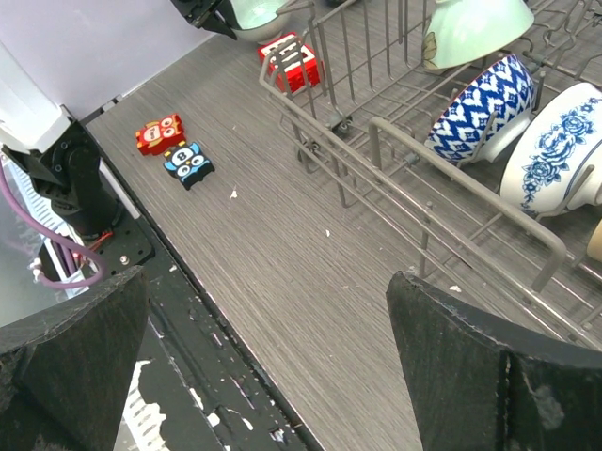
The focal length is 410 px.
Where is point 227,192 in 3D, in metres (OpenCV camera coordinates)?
(-0.096, -0.043, 0.521)

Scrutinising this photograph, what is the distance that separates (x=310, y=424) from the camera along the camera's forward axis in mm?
360

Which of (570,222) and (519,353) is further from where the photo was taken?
(570,222)

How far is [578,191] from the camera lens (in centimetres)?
33.4

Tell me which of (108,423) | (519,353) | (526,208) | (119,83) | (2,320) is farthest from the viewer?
(119,83)

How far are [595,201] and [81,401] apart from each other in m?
0.382

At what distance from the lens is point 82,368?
0.310 feet

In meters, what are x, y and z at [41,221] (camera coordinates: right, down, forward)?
(-0.370, -0.006, 0.554)

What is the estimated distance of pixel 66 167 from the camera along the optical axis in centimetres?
42.0

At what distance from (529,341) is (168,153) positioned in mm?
539

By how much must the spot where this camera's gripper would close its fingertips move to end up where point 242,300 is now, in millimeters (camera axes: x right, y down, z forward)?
(-52, 61, 288)

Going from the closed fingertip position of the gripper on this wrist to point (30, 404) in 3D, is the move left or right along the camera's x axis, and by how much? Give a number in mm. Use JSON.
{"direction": "left", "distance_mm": 39}

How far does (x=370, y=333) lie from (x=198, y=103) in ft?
1.441

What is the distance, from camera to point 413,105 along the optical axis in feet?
1.723

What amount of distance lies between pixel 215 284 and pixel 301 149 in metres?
0.198

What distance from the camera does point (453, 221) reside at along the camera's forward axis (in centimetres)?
43.8

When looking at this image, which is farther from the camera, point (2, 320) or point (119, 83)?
point (119, 83)

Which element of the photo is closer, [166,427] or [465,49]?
[166,427]

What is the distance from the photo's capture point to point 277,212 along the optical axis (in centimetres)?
49.0

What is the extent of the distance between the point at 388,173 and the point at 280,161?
140mm

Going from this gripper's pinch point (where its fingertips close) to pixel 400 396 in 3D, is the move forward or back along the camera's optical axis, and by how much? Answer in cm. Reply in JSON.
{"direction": "forward", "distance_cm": 21.1}

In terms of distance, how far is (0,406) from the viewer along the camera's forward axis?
0.215ft

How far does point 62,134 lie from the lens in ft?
1.350

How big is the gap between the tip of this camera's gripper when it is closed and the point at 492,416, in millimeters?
86

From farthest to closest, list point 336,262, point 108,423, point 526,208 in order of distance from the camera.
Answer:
point 336,262
point 526,208
point 108,423

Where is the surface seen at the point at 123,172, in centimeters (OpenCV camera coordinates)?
(-26.0, -7.8, 58.1)

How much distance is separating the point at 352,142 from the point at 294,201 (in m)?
0.108
